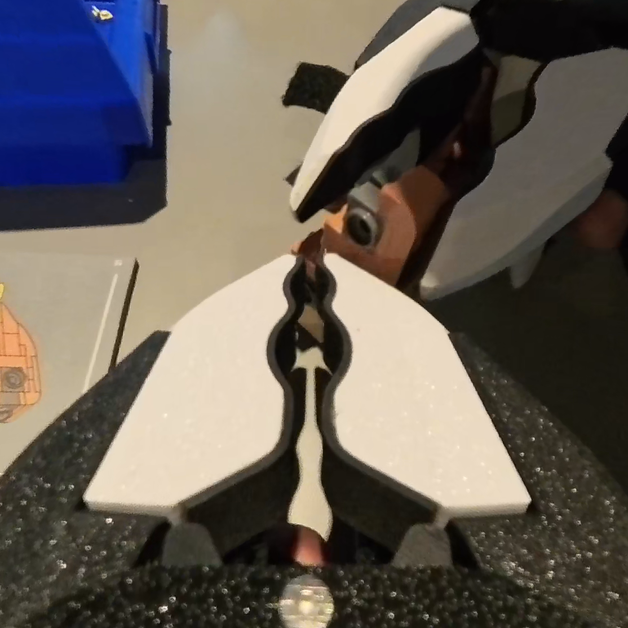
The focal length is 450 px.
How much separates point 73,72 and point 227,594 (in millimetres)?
191

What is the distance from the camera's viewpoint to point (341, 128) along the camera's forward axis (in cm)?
13.7

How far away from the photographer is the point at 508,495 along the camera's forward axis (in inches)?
2.57

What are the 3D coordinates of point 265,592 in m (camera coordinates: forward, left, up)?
(0.051, 0.005, -0.031)

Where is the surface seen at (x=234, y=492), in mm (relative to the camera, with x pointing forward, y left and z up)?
(67, 12, -26)

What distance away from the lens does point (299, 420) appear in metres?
0.17

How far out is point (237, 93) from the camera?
0.921ft

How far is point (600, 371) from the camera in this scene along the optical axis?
0.669 feet

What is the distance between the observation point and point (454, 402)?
8.0 cm

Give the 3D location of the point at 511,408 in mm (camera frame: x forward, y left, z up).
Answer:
(78, -34, -16)

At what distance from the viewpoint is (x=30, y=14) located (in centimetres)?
15.0

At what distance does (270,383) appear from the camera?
0.08 m

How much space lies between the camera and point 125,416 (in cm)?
7.6
